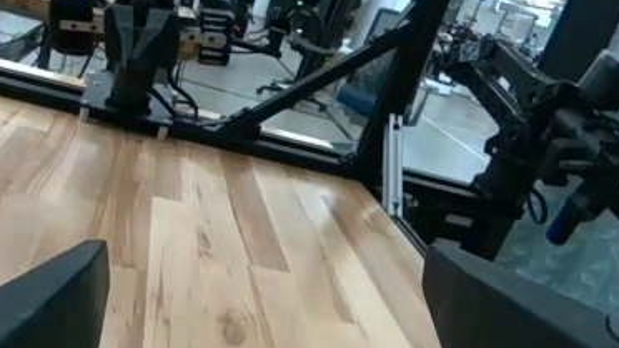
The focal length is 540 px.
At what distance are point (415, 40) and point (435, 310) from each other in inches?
29.55

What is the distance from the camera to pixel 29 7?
188.0 cm

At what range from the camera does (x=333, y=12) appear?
3.559m

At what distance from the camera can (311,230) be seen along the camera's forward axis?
0.636m

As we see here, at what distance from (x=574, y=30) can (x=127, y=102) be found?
107.79 inches

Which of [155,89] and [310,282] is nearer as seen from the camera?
[310,282]

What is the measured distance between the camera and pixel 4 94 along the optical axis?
706mm

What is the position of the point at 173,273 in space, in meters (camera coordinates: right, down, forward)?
(-0.116, 0.085, 0.445)

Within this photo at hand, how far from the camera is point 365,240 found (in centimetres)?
66.7

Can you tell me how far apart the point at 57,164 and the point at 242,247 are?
0.226m

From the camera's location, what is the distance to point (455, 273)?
10.0 centimetres

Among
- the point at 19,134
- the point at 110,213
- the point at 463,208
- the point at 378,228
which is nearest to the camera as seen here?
the point at 110,213

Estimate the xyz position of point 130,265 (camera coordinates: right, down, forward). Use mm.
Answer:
(-149, 76, 433)

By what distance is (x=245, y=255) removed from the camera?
0.520 m

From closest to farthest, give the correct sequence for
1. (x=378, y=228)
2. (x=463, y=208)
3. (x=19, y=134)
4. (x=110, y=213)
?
(x=110, y=213)
(x=19, y=134)
(x=378, y=228)
(x=463, y=208)

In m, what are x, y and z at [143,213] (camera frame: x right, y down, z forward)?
(-0.168, 0.040, 0.526)

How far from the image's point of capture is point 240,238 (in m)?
0.552

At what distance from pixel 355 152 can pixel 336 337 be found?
473 mm

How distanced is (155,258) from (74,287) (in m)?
0.390

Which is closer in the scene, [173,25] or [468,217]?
[173,25]

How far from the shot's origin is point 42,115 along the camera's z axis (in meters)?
0.674

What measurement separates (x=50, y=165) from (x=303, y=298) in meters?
0.307
